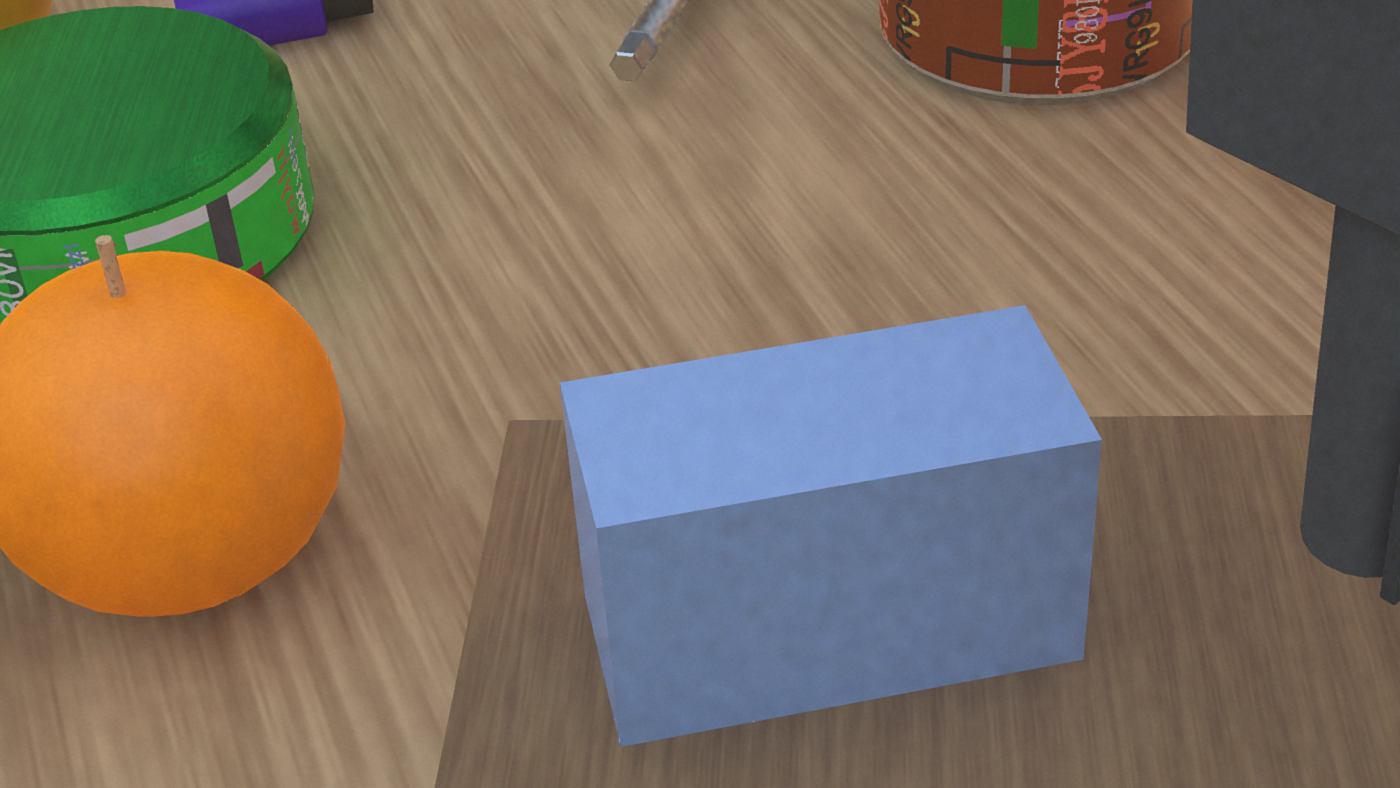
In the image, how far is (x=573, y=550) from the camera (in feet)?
1.178

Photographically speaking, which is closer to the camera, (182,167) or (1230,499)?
(1230,499)

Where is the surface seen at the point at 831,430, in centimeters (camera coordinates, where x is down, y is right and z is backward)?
(0.5, 1.9, -31.0)

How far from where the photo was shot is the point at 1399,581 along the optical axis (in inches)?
7.45

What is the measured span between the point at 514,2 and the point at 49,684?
237mm

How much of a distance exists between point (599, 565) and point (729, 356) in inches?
1.69

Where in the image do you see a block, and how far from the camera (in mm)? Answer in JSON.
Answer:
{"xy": [831, 521], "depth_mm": 304}

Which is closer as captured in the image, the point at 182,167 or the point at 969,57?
the point at 182,167

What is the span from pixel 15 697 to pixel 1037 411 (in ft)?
0.555

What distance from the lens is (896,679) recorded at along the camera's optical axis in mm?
326

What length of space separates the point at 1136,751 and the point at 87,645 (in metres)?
0.170

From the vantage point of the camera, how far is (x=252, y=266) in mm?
419

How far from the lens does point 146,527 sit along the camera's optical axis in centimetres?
32.0

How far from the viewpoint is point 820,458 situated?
0.305 metres

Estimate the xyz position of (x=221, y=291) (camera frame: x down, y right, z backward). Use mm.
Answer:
(-16, -76, -334)

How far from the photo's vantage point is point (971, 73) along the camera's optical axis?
464 millimetres

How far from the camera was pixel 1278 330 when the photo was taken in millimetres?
399

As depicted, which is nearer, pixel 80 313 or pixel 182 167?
pixel 80 313
